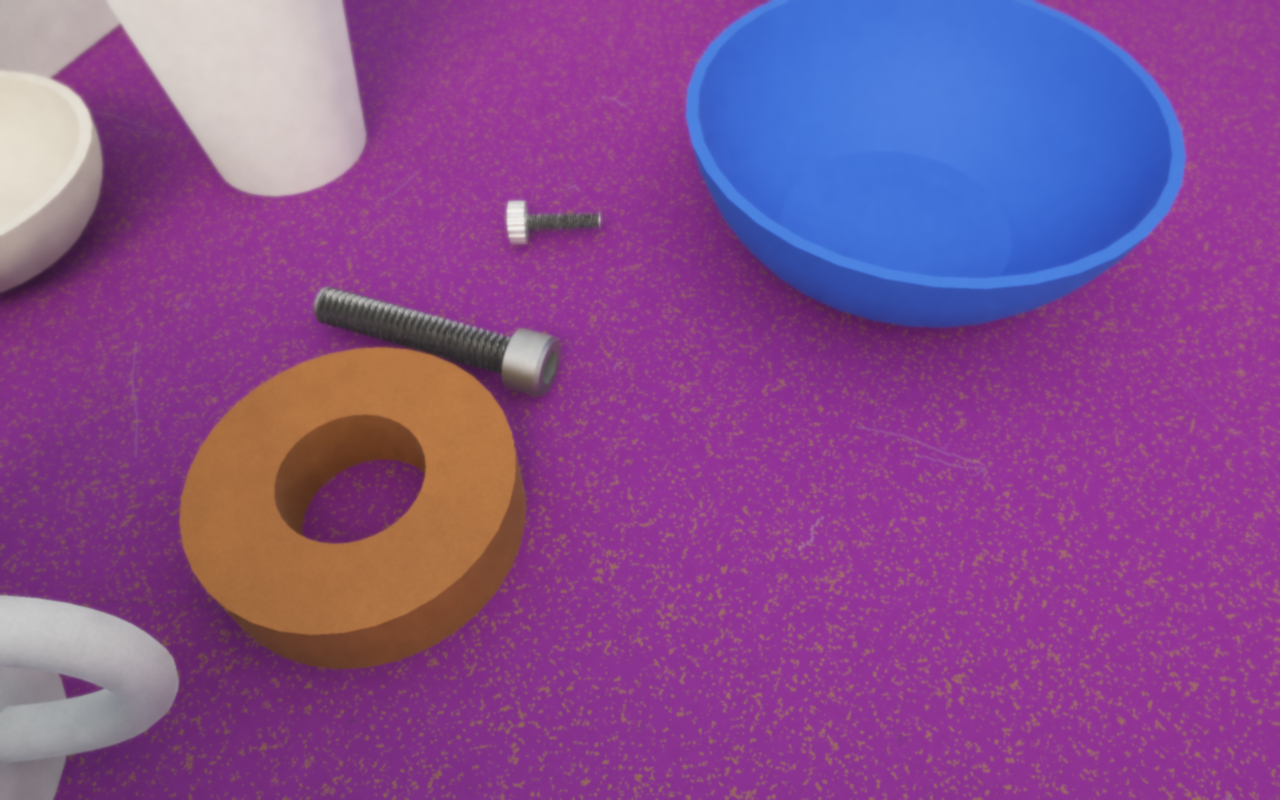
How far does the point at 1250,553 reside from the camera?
0.205 m

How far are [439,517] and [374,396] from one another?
0.119 ft

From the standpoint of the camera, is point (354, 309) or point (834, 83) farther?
point (834, 83)

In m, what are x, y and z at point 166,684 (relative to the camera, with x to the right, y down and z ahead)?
(-0.078, 0.047, 0.153)

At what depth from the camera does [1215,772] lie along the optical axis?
178mm

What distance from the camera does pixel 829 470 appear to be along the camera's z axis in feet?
0.718

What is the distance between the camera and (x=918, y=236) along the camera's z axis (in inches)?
10.15

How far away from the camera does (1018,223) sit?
25.7 centimetres

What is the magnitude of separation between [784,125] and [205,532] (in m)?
0.187

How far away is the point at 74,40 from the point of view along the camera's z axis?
31.7 centimetres

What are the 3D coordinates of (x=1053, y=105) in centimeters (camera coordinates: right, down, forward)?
(11.5, -8.2, 25.7)

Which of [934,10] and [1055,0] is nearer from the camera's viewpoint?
[934,10]

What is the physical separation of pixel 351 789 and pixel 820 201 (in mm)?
192

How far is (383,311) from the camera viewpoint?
234 millimetres

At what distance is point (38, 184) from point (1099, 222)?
298mm

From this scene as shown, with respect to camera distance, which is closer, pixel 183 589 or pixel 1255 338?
pixel 183 589

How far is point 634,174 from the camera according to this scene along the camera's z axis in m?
0.281
